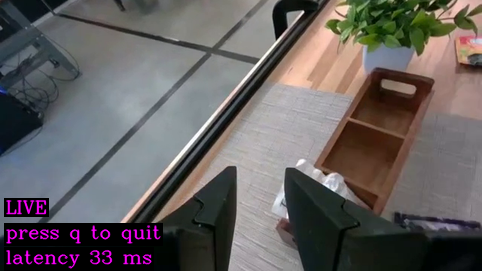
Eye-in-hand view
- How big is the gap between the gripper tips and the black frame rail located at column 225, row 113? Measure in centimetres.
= 31.4
